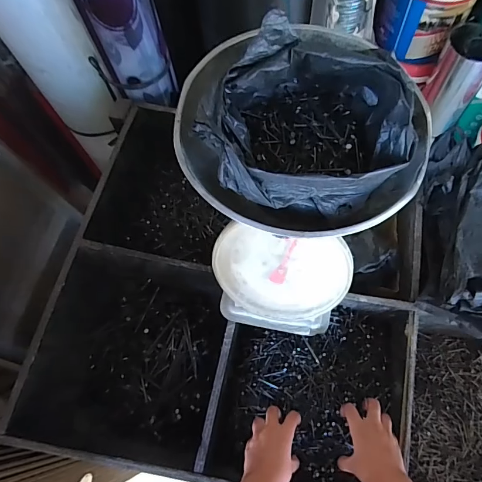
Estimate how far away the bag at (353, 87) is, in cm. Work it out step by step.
Opposite edges: (192, 125), (429, 125)
Actual size ≈ 21.7 cm
Apparent size = 429 - 192 = 237 px
Focal length ≈ 370 px
Distance = focal length * actual size / apparent size = 370 * 21.7 / 237 = 33.9 cm
